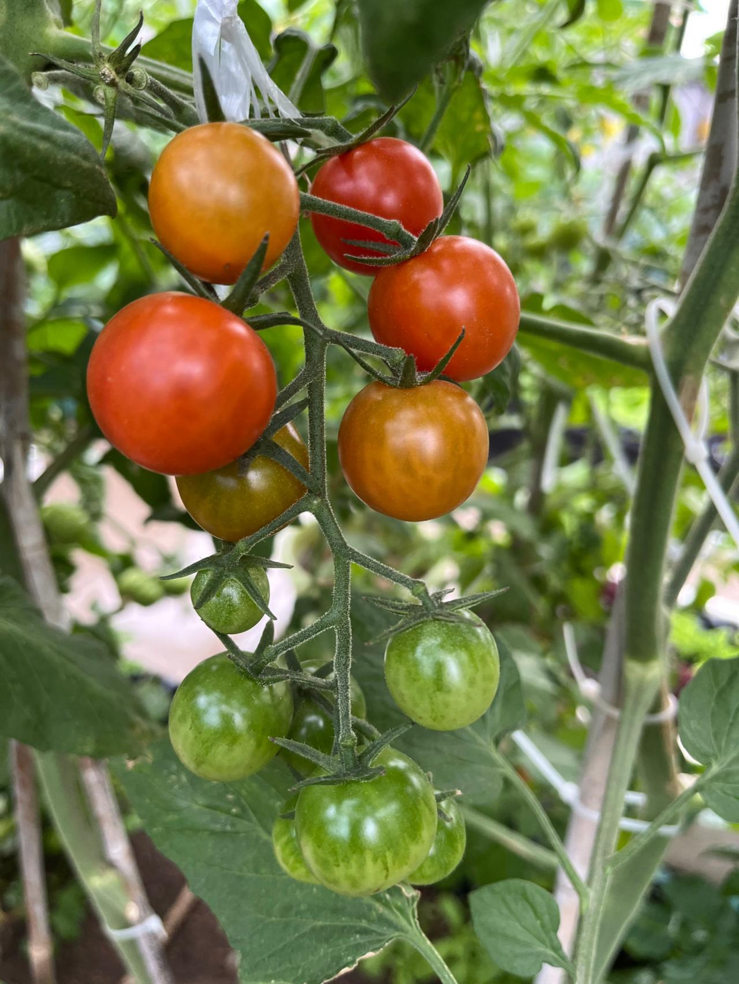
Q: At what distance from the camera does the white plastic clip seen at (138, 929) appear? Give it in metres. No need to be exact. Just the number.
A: 0.32
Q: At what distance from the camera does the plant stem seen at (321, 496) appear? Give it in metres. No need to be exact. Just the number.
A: 0.16
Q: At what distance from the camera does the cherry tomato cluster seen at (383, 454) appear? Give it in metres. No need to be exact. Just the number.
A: 0.16
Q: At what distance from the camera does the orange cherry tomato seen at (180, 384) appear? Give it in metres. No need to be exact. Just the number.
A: 0.14
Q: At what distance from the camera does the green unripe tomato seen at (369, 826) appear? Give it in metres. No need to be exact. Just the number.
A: 0.16
